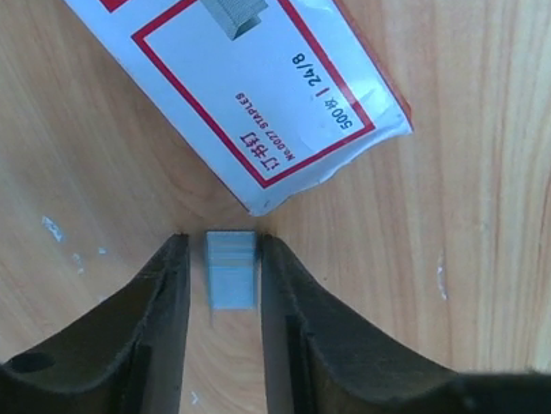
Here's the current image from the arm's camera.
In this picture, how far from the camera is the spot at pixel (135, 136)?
129 millimetres.
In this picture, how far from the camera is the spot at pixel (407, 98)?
126 millimetres.
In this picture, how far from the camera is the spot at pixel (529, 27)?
117 millimetres.
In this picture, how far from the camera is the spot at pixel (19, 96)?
122 millimetres.
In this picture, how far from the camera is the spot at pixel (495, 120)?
130 millimetres.
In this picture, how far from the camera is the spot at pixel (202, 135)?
116 millimetres.
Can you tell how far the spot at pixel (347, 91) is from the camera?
111 millimetres.
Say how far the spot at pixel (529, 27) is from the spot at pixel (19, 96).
105 millimetres.
